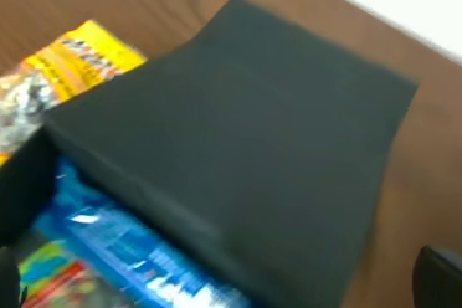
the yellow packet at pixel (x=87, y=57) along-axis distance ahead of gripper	0.251 m
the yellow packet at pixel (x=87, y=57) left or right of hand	left
